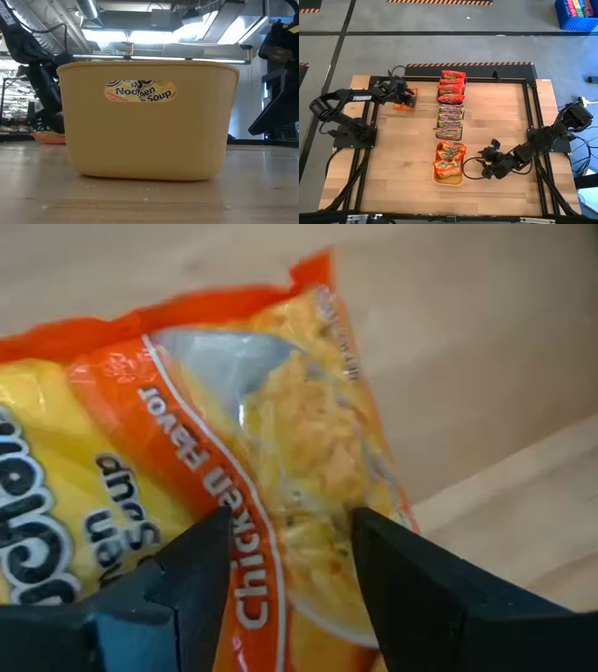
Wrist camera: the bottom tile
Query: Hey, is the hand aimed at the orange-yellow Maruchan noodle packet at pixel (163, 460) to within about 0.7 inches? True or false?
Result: false
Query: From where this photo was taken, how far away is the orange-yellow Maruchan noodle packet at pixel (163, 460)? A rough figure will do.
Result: approx. 4 inches
